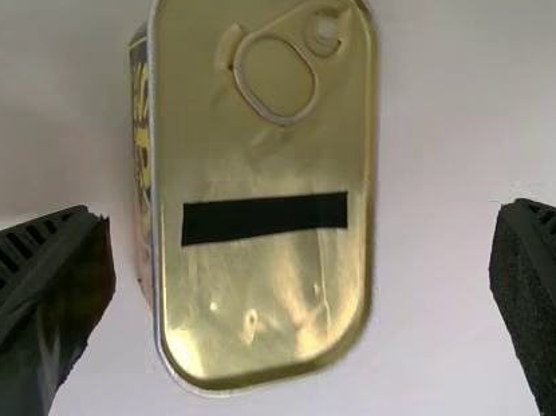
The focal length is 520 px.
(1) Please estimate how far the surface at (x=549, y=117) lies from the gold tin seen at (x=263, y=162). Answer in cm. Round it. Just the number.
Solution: 16
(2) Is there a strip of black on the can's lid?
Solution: Yes, there's a black strip across the lid.
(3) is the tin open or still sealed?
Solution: still sealed
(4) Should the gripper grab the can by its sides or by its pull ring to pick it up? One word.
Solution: Sides
